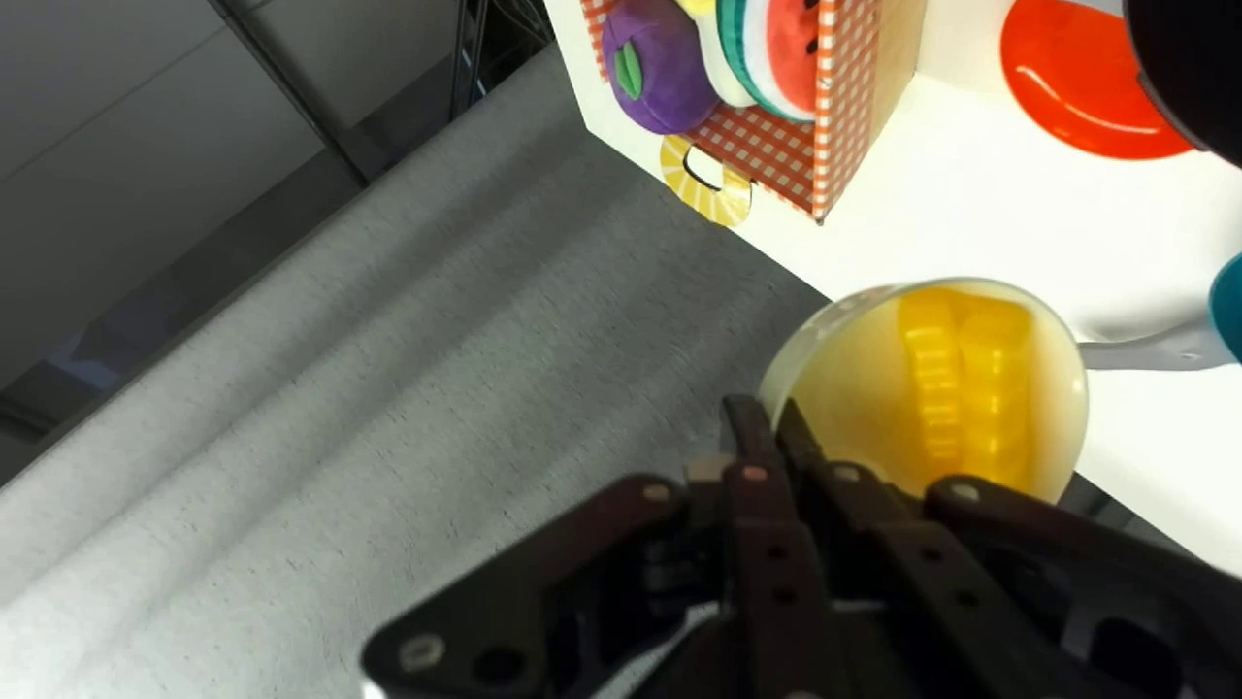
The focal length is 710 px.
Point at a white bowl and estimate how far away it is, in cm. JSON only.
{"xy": [850, 389], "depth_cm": 18.5}
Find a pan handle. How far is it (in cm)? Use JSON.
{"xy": [1145, 354], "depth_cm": 38.3}
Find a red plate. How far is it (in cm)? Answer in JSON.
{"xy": [1076, 92], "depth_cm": 31.7}
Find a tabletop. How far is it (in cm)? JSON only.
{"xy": [970, 213], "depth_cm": 44.1}
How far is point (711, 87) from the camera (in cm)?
39.8
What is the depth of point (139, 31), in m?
2.020
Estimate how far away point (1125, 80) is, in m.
0.300
